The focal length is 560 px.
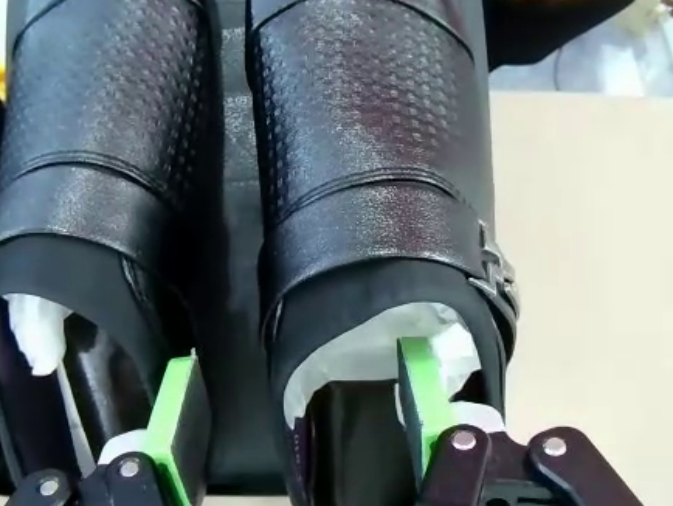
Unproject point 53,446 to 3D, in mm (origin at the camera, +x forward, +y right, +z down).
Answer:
(183, -104, 74)

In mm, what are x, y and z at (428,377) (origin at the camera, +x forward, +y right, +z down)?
(122, 21, 28)

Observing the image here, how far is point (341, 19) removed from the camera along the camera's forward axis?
0.161m

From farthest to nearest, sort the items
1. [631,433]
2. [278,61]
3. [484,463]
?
[631,433], [278,61], [484,463]

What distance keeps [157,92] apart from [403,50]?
7.9 centimetres

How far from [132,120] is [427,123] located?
0.292ft

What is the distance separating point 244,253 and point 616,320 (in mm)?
232

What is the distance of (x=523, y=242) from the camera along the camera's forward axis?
321 millimetres

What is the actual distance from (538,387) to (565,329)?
0.122ft

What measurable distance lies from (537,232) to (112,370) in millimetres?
247

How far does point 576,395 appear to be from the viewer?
0.313 meters

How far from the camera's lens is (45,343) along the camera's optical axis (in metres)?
0.173

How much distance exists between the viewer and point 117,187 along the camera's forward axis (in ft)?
0.506

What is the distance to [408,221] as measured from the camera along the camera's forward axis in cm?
13.7

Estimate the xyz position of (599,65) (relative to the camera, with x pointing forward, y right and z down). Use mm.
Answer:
(1298, 691, -471)

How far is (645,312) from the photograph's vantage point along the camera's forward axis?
31.8cm

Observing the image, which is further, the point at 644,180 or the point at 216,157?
the point at 644,180

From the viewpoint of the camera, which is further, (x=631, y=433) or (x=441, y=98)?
(x=631, y=433)

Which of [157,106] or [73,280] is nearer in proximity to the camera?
[73,280]

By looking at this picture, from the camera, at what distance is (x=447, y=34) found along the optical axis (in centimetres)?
17.2

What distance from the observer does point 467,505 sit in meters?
0.084

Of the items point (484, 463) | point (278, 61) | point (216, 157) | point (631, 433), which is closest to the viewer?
point (484, 463)

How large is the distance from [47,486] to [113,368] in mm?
98
